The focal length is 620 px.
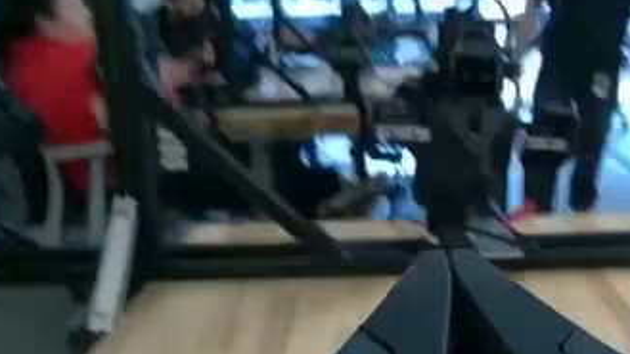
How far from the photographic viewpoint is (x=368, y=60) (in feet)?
5.80

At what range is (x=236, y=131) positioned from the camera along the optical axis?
1756 mm

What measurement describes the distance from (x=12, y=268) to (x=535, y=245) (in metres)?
0.64

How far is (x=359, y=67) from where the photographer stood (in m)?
1.77

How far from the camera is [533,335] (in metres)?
0.07

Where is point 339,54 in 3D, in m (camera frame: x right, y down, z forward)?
(0.077, -0.353, 1.798)

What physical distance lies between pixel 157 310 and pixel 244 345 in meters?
0.13

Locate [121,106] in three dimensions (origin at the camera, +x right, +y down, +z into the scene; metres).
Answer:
(-0.204, -0.077, 0.704)

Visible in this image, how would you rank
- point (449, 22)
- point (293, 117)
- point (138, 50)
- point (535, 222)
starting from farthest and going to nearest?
point (293, 117)
point (535, 222)
point (138, 50)
point (449, 22)

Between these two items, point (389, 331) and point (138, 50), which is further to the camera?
point (138, 50)

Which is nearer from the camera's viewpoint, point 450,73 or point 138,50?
point 450,73

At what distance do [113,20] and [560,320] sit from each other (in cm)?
67.3

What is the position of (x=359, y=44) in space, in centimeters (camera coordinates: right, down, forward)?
(13.0, -37.4, 176.4)

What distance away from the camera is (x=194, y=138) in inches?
28.00

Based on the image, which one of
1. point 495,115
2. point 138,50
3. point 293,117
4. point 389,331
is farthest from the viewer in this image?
point 293,117

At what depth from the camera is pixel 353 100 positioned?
1.77 m

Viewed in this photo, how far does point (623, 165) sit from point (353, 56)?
8.277ft

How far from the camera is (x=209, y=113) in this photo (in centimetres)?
181.8

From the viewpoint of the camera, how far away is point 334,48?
181.8 cm

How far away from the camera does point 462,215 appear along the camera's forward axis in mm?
716

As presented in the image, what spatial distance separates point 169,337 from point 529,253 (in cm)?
40.5

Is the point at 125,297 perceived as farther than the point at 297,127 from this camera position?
No

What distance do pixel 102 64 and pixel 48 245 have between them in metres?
0.27
